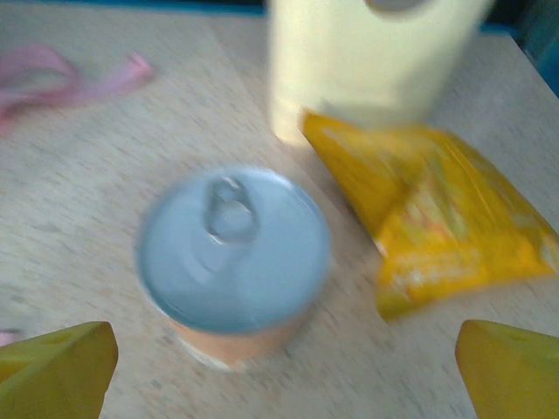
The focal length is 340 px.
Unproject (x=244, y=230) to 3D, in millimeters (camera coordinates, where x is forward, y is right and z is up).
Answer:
(137, -14, -7)

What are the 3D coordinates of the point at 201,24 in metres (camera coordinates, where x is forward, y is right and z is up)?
(0.354, -0.083, 0.197)

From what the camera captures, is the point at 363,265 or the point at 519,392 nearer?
the point at 519,392

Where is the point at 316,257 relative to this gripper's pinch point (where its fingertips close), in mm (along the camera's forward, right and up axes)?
(38, 12, 18)

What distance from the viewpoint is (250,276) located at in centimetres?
12.5

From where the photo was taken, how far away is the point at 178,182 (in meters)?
0.228

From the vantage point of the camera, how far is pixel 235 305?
0.389 feet

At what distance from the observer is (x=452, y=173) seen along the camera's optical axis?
0.591ft

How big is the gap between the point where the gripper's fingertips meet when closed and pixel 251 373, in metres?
0.082

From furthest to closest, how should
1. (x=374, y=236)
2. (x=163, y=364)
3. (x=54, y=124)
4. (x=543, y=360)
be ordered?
(x=54, y=124) → (x=374, y=236) → (x=163, y=364) → (x=543, y=360)

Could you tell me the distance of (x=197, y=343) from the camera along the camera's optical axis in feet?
0.436

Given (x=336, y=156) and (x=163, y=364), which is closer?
(x=163, y=364)

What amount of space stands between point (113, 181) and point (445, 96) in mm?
288

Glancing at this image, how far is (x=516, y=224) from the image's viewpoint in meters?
0.179

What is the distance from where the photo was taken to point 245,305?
0.390 ft

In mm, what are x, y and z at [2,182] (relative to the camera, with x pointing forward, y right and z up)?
(219, -180, 20)

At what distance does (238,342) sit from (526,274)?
16.1 cm

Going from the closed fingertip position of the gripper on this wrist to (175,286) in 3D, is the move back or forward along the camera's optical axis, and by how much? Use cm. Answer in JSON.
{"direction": "forward", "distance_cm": 2.9}

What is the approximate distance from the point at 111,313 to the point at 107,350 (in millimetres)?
94

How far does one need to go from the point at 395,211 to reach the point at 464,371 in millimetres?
89

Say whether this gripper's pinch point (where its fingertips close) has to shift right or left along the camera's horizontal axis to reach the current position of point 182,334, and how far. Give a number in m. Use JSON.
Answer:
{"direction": "left", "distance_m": 0.041}

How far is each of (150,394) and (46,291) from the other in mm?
81

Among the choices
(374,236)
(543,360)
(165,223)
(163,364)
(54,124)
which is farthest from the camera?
(54,124)

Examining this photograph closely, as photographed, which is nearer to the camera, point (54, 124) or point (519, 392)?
point (519, 392)

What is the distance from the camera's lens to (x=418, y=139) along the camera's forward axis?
20.0 cm

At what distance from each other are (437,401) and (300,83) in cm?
19.1

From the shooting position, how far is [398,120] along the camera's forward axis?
234 mm
